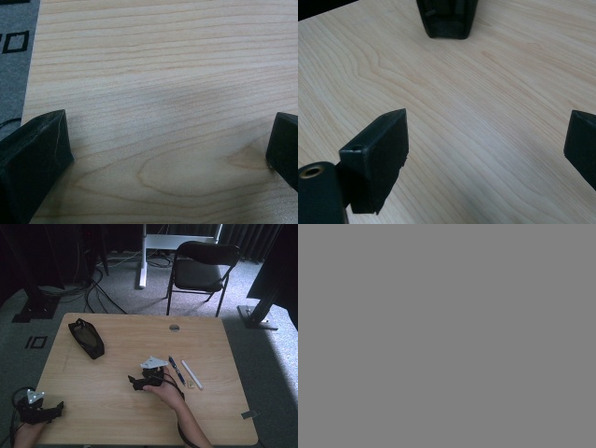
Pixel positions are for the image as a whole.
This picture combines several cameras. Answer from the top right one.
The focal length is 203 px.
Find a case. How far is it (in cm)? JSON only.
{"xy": [448, 16], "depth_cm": 25.1}
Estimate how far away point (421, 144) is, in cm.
17.6
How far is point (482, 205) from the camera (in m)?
0.143
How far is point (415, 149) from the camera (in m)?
0.172
